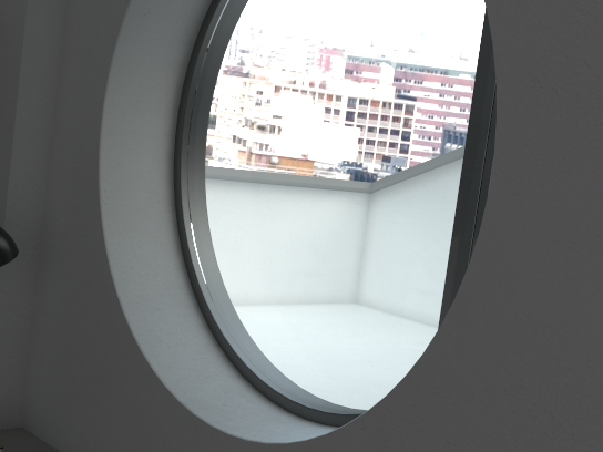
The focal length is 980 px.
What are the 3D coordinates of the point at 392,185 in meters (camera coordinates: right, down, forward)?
(2.09, -0.92, 22.35)

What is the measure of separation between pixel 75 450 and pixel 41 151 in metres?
0.93

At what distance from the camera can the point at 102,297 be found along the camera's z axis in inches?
115

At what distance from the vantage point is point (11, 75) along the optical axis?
312 cm

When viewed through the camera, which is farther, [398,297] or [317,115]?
[317,115]

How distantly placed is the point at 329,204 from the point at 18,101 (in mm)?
19142

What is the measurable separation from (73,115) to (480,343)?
1.70 metres

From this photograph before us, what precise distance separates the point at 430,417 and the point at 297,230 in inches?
787

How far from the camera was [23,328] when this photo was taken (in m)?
3.22

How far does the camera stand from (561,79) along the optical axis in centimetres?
177

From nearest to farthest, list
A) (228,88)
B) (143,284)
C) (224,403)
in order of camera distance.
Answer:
(224,403) < (143,284) < (228,88)

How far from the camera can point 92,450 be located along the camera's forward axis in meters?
2.94

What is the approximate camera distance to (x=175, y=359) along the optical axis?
2.80 meters

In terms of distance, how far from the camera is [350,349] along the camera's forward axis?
21026 mm

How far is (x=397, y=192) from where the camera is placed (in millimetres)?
22333

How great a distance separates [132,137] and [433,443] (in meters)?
1.51

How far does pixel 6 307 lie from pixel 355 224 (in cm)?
1931

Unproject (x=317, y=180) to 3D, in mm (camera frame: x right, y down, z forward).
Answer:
(367, -1024, 21973)

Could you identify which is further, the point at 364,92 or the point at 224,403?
the point at 364,92

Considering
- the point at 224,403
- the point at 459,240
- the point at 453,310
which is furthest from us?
the point at 459,240

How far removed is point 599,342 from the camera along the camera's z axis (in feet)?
5.53

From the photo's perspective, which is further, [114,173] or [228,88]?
[228,88]

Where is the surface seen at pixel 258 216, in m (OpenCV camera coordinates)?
(-0.92, -0.20, 21.65)
